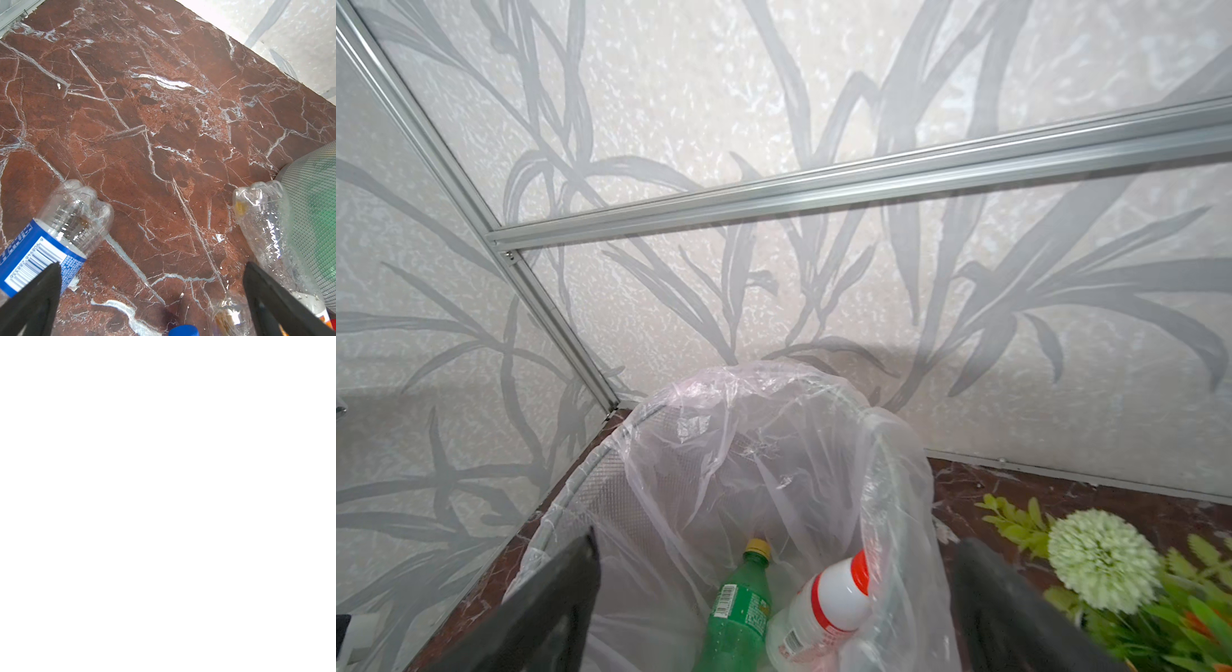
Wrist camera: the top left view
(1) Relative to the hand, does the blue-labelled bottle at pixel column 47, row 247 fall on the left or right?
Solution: left
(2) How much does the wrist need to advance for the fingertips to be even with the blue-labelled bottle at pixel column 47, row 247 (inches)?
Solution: 1.6 in
